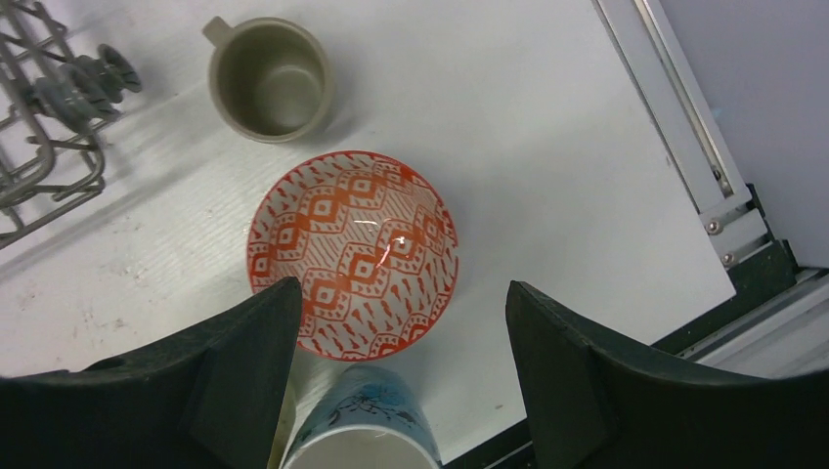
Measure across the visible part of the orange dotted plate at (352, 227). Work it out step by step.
True size ≈ 11.7 cm
Edges: (287, 174), (423, 334)
Apparent size = √((423 - 287)² + (334 - 174)²) = 210 px
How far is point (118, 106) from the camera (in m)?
0.273
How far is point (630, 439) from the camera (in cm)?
6.7
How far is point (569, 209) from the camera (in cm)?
29.7
